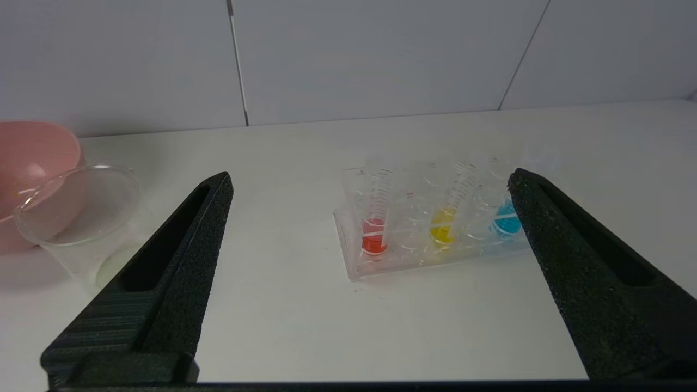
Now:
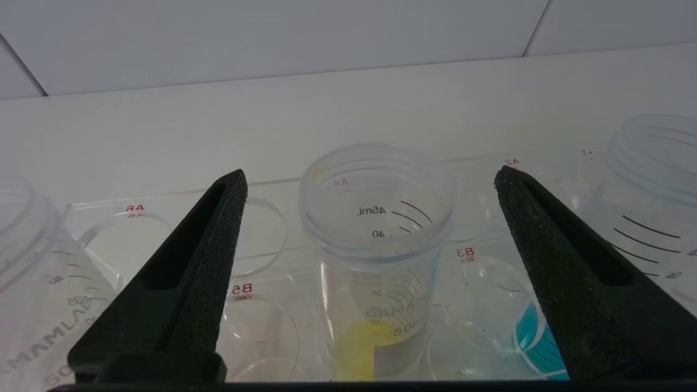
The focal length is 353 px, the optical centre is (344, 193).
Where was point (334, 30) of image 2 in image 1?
[346, 92]
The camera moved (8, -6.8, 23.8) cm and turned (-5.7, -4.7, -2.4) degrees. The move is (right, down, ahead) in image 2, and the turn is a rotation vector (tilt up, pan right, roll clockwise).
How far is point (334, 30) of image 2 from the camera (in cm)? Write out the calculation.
Same point in image 1: (346, 92)
Lens distortion: small
Without the rotation = (346, 92) rotated by (5.7, 4.7, 2.4) degrees = (381, 53)
Shift in x = 381 − 334 = 47 px
Pixels from centre = 381 − 344 = 37 px
Depth = (focal length × move right − pixels from centre × move ahead) ÷ shift = (353 × 8 − 37 × 23.8) ÷ 47 = (2824 − 880.6) ÷ 47 = 1943.4 ÷ 47 = 41.3 cm
